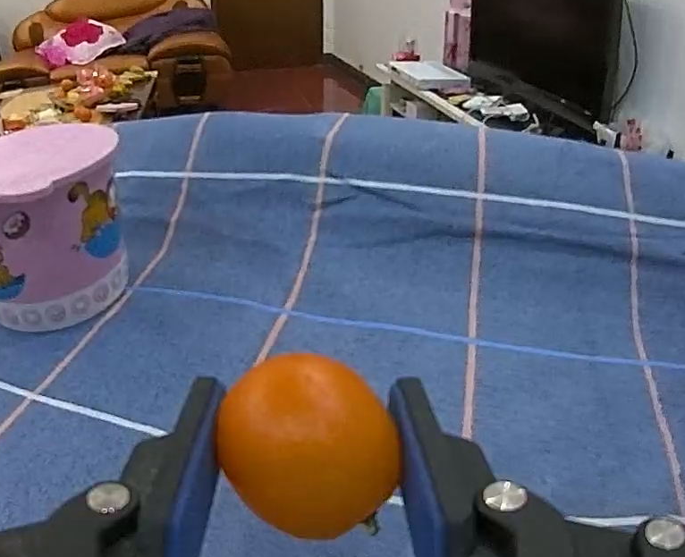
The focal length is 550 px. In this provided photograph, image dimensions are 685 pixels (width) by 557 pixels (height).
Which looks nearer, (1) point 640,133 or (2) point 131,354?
(2) point 131,354

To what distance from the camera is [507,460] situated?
0.640ft

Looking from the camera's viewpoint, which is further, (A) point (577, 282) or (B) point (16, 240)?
(A) point (577, 282)

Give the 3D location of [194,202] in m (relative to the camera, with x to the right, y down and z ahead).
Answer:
(-0.091, -0.047, 0.328)

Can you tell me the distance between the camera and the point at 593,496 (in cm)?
17.9

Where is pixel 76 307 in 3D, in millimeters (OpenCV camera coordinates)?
(-133, 15, 252)

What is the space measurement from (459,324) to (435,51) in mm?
2646

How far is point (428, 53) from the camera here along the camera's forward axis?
266.7 cm

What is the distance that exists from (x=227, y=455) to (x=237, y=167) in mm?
252

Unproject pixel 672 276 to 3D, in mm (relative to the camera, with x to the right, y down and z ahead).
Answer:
(185, 1, 267)

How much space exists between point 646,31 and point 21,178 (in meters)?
1.64

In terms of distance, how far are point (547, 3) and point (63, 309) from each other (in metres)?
1.71

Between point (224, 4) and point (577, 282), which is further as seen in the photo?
point (224, 4)

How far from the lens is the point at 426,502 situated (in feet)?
0.27

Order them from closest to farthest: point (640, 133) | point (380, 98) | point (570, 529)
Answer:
point (570, 529)
point (640, 133)
point (380, 98)

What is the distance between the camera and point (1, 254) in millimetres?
220

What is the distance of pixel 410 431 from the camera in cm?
10.1

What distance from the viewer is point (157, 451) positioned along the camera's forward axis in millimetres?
89

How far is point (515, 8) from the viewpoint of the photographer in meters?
1.64

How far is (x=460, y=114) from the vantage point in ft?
5.65

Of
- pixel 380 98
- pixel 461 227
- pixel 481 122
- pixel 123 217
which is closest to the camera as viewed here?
pixel 461 227

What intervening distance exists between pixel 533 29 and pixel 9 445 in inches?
71.89

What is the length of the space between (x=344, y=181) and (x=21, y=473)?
22.6cm
